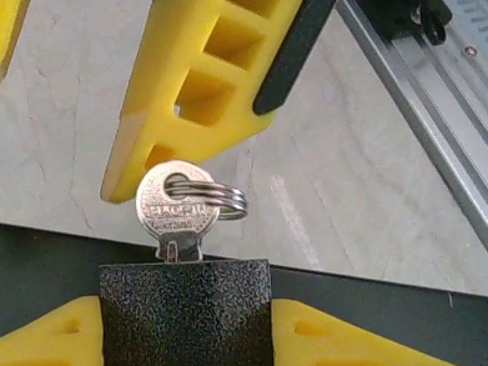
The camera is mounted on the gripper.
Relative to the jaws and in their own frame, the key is 0.3 cm to the left, 2.0 cm up and 1.3 cm forward.
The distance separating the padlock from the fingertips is 1.1 cm.
